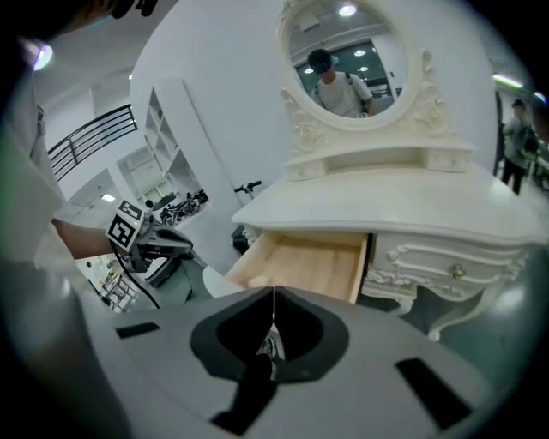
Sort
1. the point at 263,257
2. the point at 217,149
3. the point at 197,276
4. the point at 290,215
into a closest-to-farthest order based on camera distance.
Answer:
the point at 290,215, the point at 263,257, the point at 217,149, the point at 197,276

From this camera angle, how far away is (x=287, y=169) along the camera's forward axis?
0.564m

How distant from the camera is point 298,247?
0.428 metres

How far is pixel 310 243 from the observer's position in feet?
1.375

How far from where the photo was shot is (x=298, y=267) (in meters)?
0.361

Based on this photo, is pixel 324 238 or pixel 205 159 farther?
pixel 205 159

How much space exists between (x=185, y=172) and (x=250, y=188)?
1064mm

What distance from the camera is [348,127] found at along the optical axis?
1.310 ft

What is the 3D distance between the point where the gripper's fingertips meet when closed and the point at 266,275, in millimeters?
300

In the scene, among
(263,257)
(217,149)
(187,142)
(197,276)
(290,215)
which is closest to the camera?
(290,215)

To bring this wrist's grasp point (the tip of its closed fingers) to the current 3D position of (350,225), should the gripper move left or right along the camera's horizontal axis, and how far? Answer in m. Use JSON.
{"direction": "right", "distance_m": 0.161}

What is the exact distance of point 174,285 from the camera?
4.777ft

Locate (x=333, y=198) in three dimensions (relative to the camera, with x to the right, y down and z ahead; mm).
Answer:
(160, -63, 336)

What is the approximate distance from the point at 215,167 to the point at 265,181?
47.1cm

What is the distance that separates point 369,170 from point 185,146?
114.4 centimetres

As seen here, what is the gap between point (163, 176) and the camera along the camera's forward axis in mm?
1332

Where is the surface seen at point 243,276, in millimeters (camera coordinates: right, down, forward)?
(-96, 166, 363)

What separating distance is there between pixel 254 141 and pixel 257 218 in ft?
1.914

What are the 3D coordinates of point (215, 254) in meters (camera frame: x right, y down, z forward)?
(-0.499, 0.277, 1.008)

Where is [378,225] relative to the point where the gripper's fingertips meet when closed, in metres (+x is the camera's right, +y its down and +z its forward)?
(0.204, -0.044, 0.100)

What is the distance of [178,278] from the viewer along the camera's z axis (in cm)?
154.9

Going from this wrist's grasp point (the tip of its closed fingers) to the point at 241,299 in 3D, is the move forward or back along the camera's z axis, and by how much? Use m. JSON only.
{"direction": "back", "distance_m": 0.027}

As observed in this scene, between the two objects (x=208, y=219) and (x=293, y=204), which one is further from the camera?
(x=208, y=219)

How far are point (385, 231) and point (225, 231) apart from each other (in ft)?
3.581

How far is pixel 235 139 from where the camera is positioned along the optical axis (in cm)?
78.0

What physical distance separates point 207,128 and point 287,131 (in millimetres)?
714

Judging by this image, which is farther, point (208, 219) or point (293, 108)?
point (208, 219)
